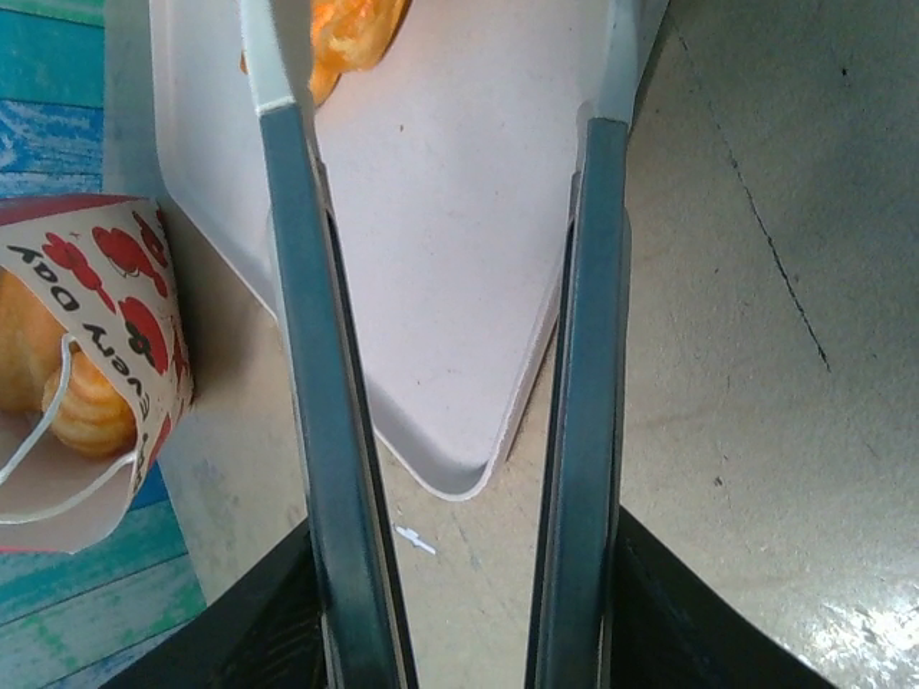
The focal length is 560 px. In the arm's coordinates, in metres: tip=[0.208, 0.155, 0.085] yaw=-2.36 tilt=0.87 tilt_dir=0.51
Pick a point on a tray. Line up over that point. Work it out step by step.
Tray: pixel (448, 144)
Spot straight below the gripper: (705, 407)
Gap right in the image ≈ -0.098 m
Gap up in the image ≈ 0.070 m
Image right, in the arm's axes = (cos(yaw), sin(yaw)) = (cos(-2.36), sin(-2.36)) = (-0.710, -0.704)
Image up, in the arm's axes = (-sin(yaw), cos(yaw)) = (0.704, -0.710)
Move = gap right × image right + gap up × image up = -0.098 × (-0.710, -0.704) + 0.070 × (0.704, -0.710) = (0.119, 0.019) m
Goal = tip + move = (0.208, 0.155) + (0.119, 0.019) = (0.327, 0.174) m
Length of the move = √(0.119² + 0.019²) = 0.121 m
Lined up before the move (within 0.02 m)? 0.121 ≥ 0.02, so no
